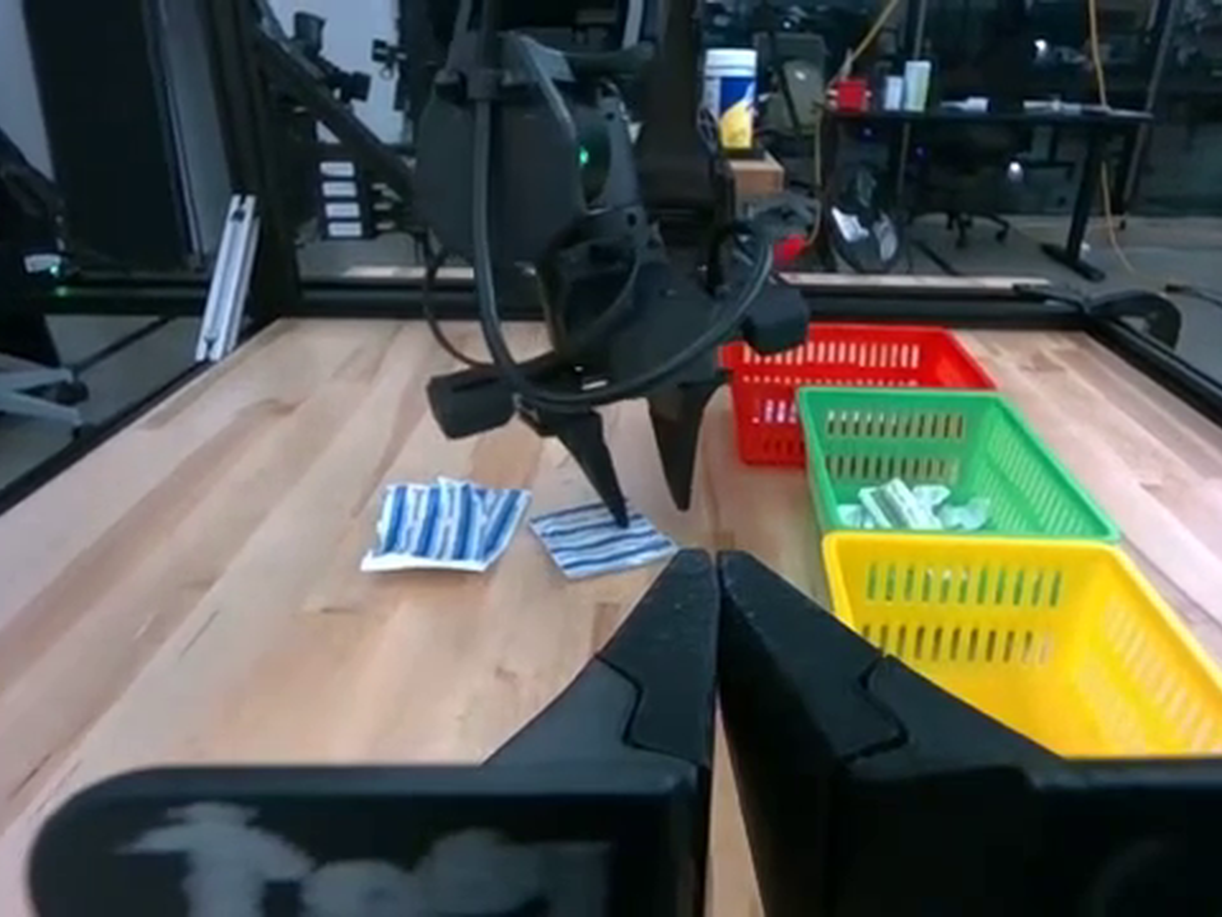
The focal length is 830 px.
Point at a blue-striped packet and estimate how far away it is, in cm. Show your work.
Position in the image: (446, 520)
Edges: (375, 524), (518, 524)
Size in pixels = 518 − 375 = 143 px
Actual size ≈ 7.1 cm
Distance from the camera = focal length × actual size / size in pixels = 830 × 7.1 / 143 = 41.2 cm
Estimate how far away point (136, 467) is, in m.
0.486
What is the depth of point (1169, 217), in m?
4.051
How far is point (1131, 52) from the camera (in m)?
3.713
